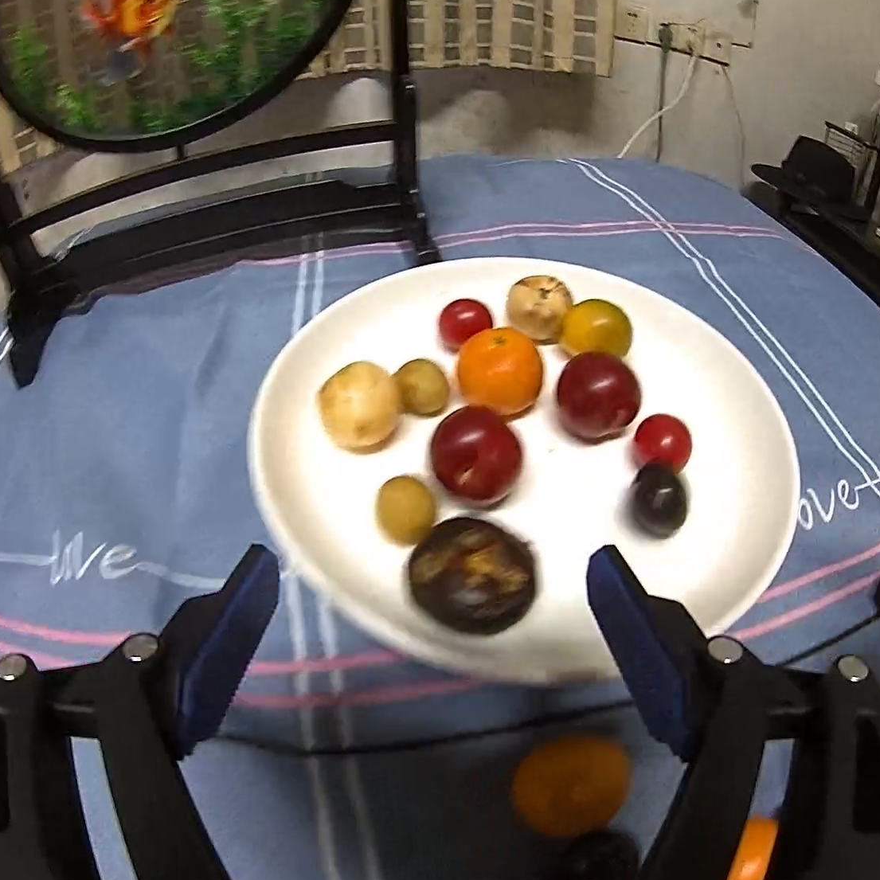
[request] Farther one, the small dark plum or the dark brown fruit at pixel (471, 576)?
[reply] small dark plum
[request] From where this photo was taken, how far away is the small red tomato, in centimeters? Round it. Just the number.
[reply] 20
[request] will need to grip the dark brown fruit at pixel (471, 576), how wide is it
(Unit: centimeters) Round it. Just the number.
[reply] 4
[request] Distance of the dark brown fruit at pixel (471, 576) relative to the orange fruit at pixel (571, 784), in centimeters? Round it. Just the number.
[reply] 7
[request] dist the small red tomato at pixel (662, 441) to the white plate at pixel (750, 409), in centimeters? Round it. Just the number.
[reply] 7
